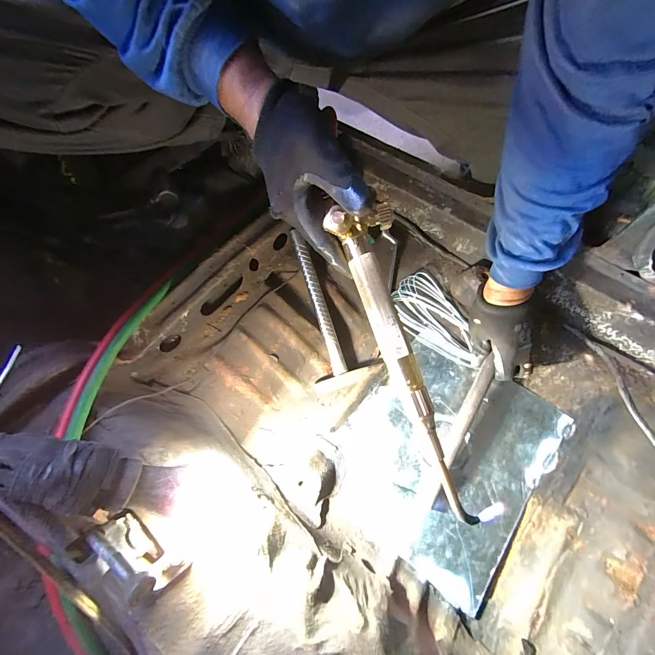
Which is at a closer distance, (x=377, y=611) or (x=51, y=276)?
(x=377, y=611)

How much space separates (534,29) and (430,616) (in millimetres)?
627

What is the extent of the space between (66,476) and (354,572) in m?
0.33

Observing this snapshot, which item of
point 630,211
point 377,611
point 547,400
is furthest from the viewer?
point 547,400

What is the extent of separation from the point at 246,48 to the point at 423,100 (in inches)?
10.02

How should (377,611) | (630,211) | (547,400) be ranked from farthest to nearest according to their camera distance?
(547,400), (630,211), (377,611)

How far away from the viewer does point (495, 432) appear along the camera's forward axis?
0.51 m

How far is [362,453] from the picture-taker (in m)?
0.52

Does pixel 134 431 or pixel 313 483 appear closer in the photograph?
pixel 134 431

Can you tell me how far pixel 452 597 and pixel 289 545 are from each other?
0.24 m

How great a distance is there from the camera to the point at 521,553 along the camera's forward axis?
0.44 m

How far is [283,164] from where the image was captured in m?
0.27

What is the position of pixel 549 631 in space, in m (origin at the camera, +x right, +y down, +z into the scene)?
(0.273, 0.373, 0.391)

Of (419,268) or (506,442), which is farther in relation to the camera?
(419,268)

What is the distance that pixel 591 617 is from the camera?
38.7 cm

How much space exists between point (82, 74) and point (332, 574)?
570 mm

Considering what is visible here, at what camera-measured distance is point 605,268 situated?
0.47 meters

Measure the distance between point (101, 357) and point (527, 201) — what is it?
52.5cm

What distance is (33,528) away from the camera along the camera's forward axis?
0.23 meters

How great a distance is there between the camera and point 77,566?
23.7cm

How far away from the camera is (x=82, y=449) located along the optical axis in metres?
0.25

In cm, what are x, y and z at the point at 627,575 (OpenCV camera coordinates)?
(37.1, 30.6, 39.4)

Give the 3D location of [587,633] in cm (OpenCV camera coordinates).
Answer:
(31.1, 36.5, 38.0)
